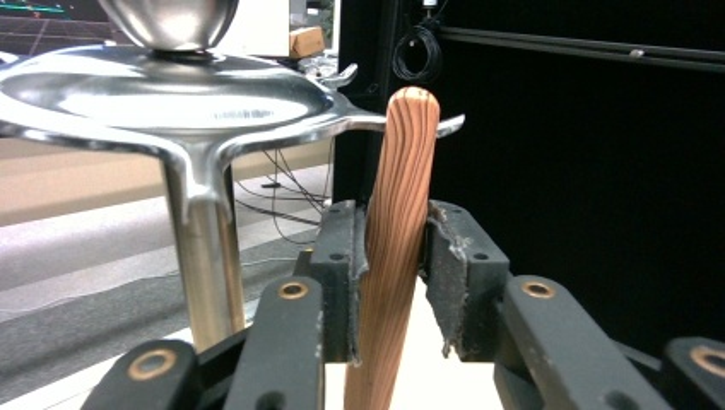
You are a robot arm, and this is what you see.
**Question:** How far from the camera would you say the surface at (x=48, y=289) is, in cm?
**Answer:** 157.8 cm

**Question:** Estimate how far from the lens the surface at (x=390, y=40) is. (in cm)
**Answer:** 145.5 cm

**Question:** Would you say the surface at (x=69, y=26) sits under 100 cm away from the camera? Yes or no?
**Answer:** no

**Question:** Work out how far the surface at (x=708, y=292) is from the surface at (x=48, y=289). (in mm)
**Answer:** 2298 mm

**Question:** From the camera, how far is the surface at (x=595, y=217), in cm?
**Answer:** 104.7 cm

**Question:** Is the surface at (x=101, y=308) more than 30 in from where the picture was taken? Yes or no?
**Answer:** yes

